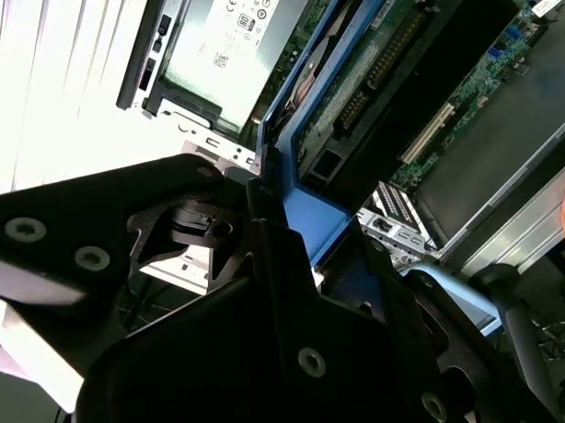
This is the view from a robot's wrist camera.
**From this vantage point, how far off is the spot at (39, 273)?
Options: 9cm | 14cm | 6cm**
6cm

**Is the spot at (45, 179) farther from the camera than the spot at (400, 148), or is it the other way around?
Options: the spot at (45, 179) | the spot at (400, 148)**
the spot at (45, 179)

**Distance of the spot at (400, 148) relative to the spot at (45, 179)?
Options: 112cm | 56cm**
56cm

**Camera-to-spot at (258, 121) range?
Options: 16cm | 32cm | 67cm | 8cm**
32cm

